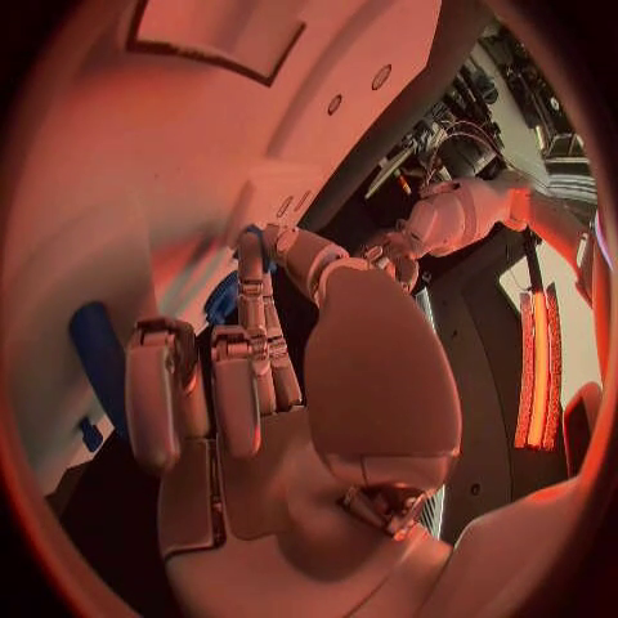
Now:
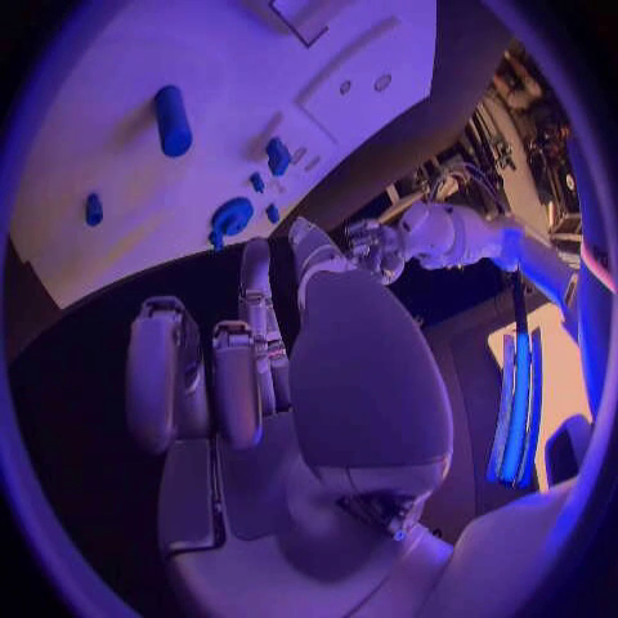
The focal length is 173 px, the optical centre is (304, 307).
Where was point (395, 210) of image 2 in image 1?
[386, 174]
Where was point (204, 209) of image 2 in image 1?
[192, 311]
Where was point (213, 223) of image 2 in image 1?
[206, 312]
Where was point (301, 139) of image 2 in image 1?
[284, 190]
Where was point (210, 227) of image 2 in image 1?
[204, 313]
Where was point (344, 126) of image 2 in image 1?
[333, 146]
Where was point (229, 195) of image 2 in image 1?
[214, 283]
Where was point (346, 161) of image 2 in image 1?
[338, 171]
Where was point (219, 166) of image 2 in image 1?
[192, 278]
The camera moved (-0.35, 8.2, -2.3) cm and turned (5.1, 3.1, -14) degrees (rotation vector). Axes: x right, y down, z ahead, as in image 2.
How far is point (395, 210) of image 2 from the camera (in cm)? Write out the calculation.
Same point in image 1: (386, 174)
Lens distortion: too large to triangulate
Depth by eye ~ 132.7 cm
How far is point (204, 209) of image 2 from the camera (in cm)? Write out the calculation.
Same point in image 1: (192, 311)
Lens distortion: too large to triangulate
Depth by eye ~ 17.4 cm
